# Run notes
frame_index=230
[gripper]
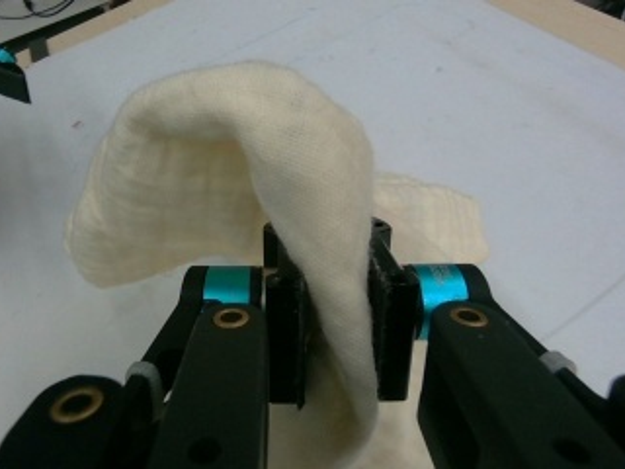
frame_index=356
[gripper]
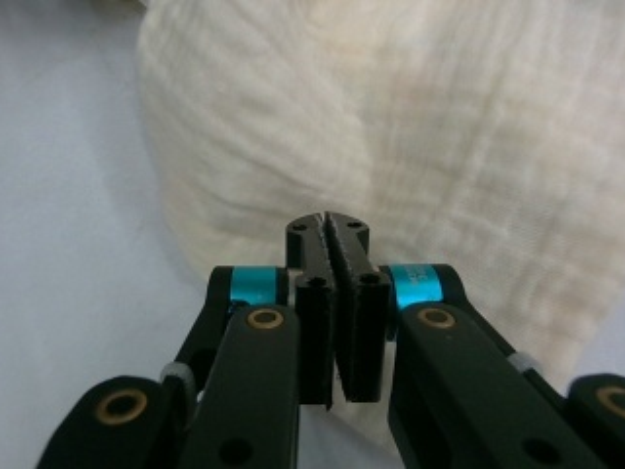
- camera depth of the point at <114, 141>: 14 centimeters
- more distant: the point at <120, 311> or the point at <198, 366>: The point at <120, 311>
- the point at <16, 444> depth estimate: 10 centimeters
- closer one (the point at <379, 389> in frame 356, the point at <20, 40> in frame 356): The point at <379, 389> in frame 356
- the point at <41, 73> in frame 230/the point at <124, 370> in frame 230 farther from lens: The point at <41, 73> in frame 230
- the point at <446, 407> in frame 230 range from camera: 7 centimeters
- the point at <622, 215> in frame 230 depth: 25 centimeters
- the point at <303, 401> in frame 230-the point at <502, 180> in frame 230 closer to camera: The point at <303, 401> in frame 230
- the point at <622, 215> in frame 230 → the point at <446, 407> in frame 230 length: 25 centimeters
